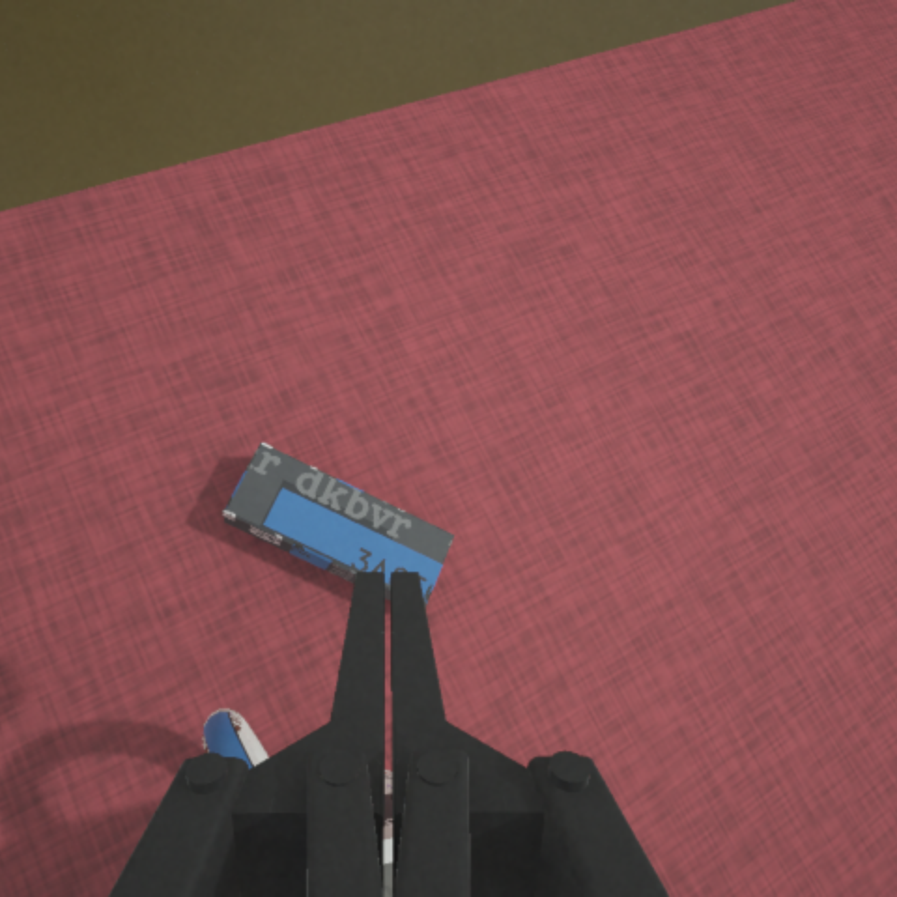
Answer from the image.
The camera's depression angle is 66°.
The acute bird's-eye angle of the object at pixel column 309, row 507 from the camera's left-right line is 22°.
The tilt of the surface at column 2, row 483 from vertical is 90°.
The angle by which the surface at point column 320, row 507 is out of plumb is 90°.
